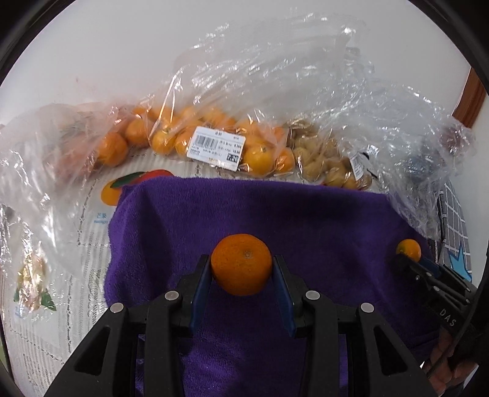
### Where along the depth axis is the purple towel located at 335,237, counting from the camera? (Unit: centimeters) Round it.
17 cm

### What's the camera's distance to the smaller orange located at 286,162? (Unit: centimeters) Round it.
20 cm

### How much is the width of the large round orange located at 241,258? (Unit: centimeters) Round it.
4 cm

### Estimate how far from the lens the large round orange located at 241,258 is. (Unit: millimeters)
108 mm

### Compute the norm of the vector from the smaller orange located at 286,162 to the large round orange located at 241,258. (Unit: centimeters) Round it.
13 cm

